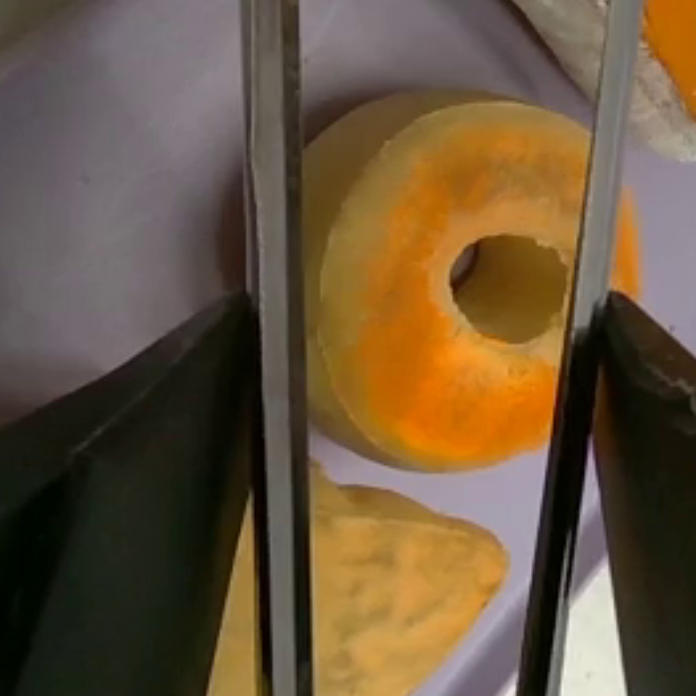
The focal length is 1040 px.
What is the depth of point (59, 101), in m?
0.182
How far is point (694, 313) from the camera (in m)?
0.331
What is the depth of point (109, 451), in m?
0.090
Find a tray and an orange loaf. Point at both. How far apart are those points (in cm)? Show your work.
Tray: at (48, 218), depth ≈ 18.6 cm
Orange loaf: at (424, 183), depth ≈ 19.9 cm
Difference in the image plane ≈ 6.8 cm
Depth difference = 19.9 − 18.6 = 1.3 cm
Distance = √(difference in the image plane² + depth difference²) = √(6.8² + 1.3²) = 6.9 cm
